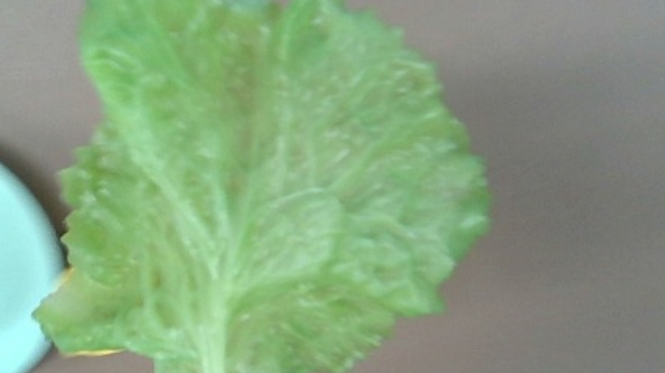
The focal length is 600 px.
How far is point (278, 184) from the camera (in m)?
0.157
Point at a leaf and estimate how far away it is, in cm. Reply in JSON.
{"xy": [268, 221], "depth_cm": 15.7}
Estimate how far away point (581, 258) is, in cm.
42.9
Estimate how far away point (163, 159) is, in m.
0.155
